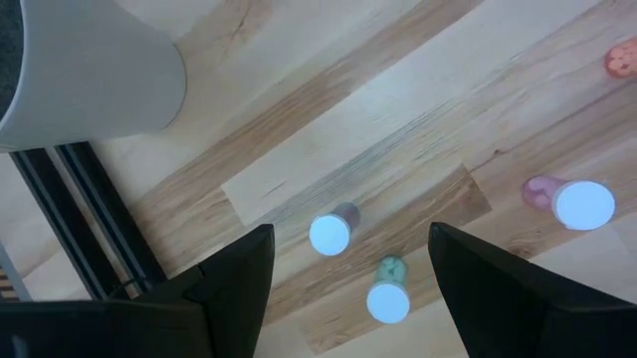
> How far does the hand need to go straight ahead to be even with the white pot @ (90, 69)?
10.8 centimeters along the approach axis.
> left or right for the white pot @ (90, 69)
Hmm, left.
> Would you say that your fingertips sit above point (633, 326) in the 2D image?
Yes.
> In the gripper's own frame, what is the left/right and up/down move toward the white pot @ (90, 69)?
It's 15.1 centimeters left and 5.4 centimeters up in the gripper's frame.
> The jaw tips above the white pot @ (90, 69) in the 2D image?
No.
